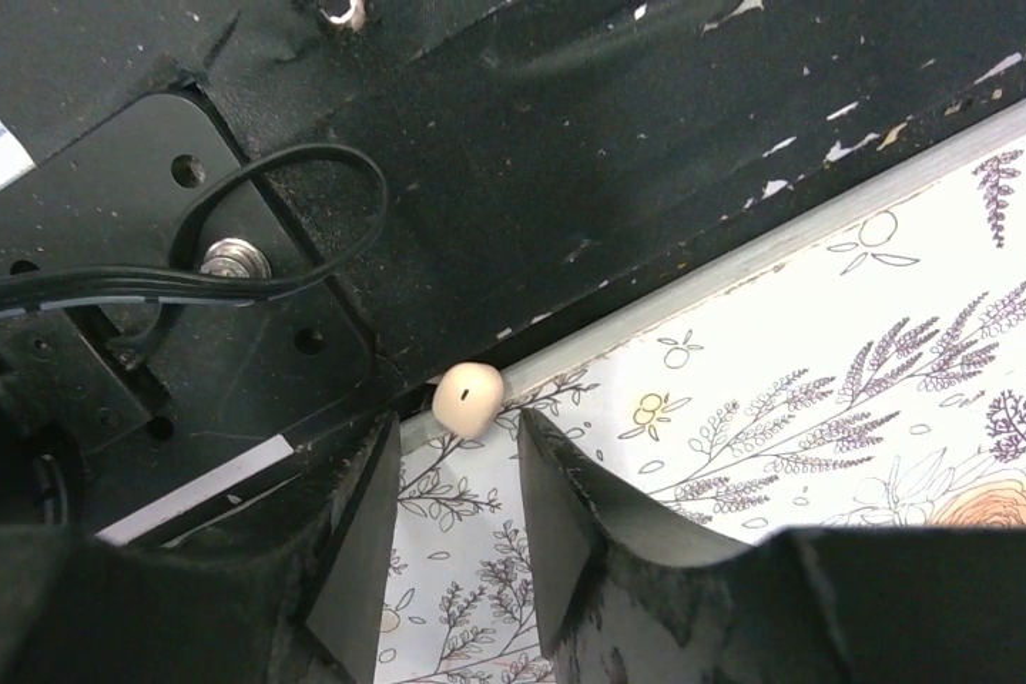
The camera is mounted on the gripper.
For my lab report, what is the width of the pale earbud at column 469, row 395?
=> ~15 mm
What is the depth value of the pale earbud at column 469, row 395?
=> ~141 mm
